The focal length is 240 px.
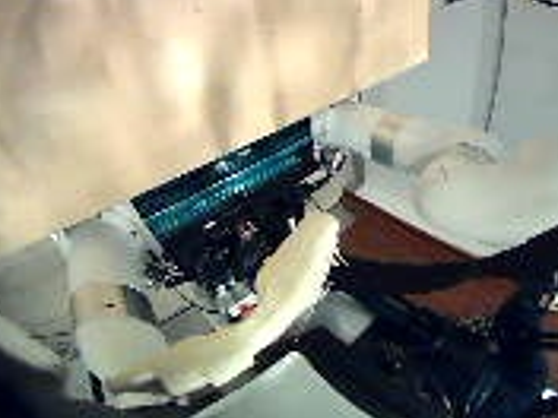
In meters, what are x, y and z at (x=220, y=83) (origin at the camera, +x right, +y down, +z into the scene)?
(-0.076, -0.141, 0.263)

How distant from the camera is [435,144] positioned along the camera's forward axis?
0.276 metres

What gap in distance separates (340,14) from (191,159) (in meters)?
0.318

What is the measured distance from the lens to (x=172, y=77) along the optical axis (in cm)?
23.0

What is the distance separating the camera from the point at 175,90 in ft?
0.789

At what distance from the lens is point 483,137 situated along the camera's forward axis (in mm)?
235

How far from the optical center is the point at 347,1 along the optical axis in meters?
0.274

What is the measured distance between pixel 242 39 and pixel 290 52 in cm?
7.7

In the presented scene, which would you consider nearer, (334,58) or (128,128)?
(128,128)

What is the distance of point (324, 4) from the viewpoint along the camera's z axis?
0.259 metres

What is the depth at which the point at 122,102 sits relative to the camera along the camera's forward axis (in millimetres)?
219

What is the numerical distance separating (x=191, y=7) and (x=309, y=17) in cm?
17.1

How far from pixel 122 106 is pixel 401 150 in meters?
0.361

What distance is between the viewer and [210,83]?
0.256m

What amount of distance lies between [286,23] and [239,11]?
74 mm

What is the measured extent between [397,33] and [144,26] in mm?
504

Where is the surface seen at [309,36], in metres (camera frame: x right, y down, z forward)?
(0.036, -0.241, 0.281)

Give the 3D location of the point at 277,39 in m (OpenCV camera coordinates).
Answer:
(-0.011, -0.214, 0.261)

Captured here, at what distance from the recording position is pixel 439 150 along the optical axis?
0.888ft
